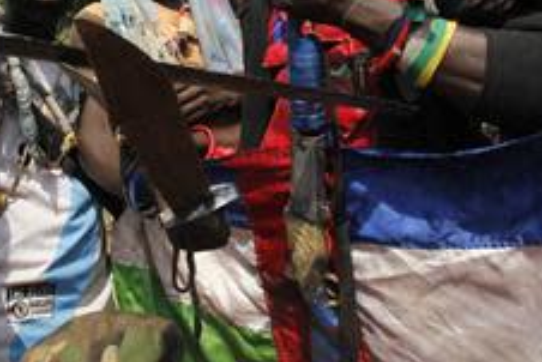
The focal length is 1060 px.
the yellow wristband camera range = 116 centimetres
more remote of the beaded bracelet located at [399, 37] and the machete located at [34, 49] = The beaded bracelet
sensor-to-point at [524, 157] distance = 124 centimetres
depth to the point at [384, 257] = 133 centimetres
